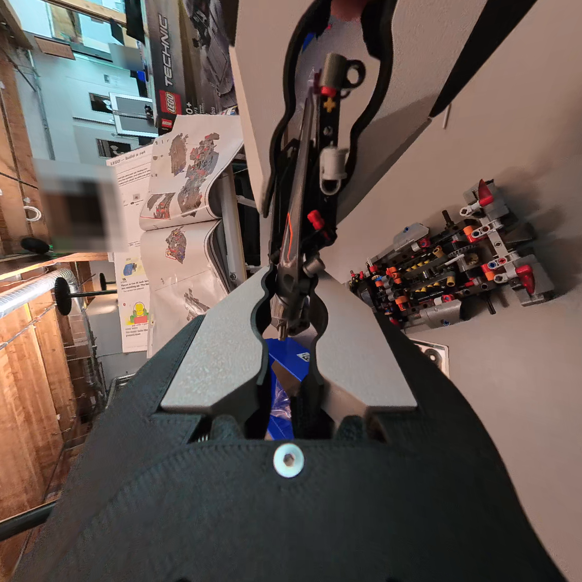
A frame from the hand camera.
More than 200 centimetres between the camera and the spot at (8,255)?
yes
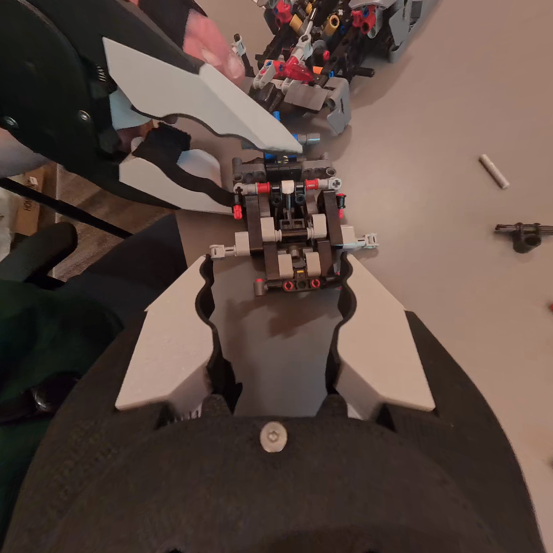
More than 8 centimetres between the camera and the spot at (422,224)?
yes
